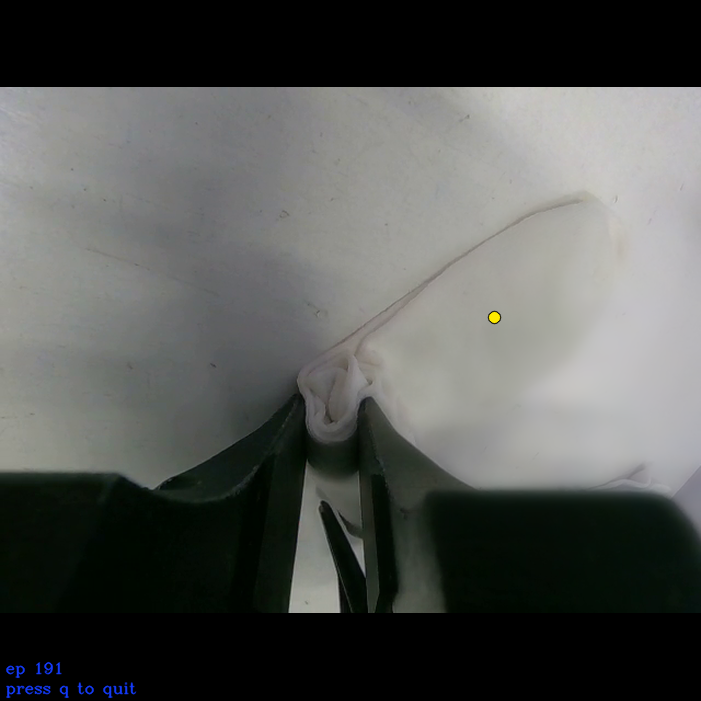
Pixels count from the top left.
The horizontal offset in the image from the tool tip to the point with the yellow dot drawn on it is 6 cm to the right.
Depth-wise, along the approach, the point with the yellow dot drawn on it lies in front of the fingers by 4 cm.
